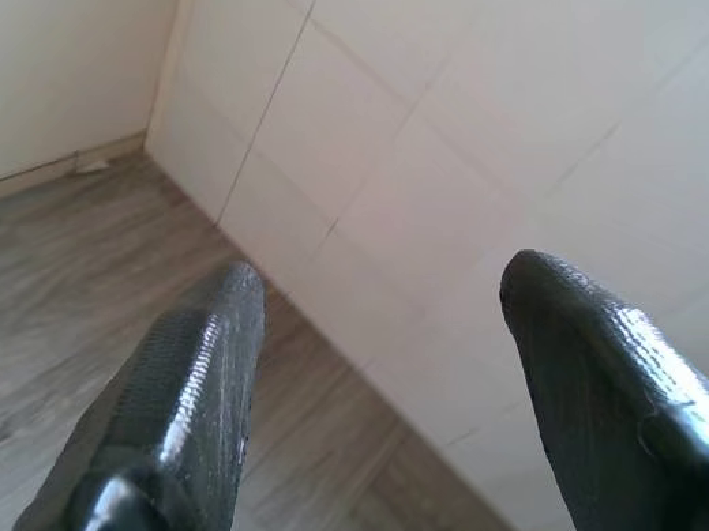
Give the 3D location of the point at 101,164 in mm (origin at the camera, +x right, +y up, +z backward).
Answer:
(-460, 185, -988)

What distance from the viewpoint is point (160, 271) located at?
3.034 ft

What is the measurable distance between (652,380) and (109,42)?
901 millimetres

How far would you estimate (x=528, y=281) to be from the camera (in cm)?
9.5

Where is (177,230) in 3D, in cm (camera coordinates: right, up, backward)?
(-31.9, 6.3, -99.2)

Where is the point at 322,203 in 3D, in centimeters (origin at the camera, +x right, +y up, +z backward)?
(-5.2, 10.1, -90.0)

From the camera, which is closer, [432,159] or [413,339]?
[432,159]

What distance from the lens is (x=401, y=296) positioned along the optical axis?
892mm

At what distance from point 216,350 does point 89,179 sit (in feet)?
3.343

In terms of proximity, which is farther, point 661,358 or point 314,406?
point 314,406

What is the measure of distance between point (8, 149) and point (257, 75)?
15.37 inches

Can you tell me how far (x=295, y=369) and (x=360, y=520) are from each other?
25.6 cm

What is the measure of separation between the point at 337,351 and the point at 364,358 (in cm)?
5.1

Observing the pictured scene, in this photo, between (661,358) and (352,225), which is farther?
(352,225)

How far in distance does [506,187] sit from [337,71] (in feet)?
0.943

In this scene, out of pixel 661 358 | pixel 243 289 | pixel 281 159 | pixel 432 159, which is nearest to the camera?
pixel 661 358

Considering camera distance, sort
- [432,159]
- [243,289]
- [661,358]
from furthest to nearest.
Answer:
[432,159], [243,289], [661,358]

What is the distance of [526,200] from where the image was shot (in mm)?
702

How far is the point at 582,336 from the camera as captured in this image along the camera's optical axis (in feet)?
0.238

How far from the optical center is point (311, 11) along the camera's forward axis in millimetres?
757

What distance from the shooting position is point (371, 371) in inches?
40.28

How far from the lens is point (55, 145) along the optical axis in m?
0.868

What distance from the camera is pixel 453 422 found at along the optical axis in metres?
0.959
